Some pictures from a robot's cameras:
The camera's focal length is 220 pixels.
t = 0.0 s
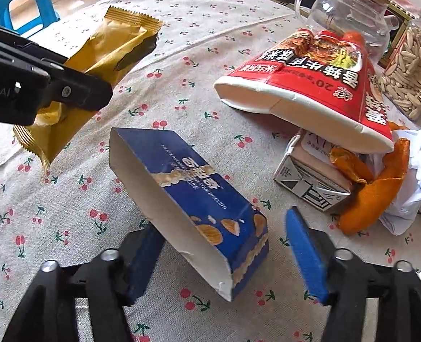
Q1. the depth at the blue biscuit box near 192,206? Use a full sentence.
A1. Looking through the camera, the blue biscuit box near 192,206 is about 96 millimeters away.

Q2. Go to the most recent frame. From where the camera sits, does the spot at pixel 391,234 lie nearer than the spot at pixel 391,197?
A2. nope

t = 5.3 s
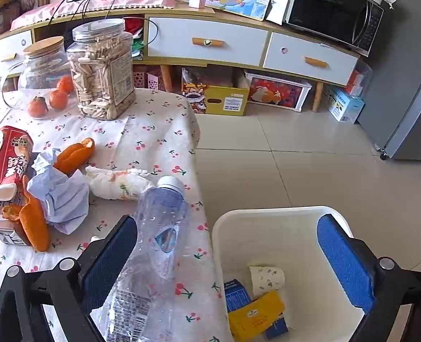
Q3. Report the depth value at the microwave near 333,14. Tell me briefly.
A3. The depth at the microwave near 333,14 is 620 millimeters.

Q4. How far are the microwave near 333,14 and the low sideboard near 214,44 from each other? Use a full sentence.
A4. The direct distance between the microwave near 333,14 and the low sideboard near 214,44 works out to 508 millimeters.

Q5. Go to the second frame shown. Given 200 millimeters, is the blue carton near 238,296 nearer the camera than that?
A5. nope

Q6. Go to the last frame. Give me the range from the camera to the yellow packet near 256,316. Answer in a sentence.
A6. The distance from the camera to the yellow packet near 256,316 comes out to 384 millimeters.

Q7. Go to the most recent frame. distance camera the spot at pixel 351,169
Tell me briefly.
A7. The depth of the spot at pixel 351,169 is 807 millimeters.

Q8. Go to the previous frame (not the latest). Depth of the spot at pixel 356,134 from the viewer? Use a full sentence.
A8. In camera coordinates, the spot at pixel 356,134 has a depth of 106 millimeters.

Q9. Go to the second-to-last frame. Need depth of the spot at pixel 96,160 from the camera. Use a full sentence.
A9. The camera sees the spot at pixel 96,160 at a depth of 155 millimeters.

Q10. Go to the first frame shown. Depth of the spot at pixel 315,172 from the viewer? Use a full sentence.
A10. The range from the camera to the spot at pixel 315,172 is 126 millimeters.

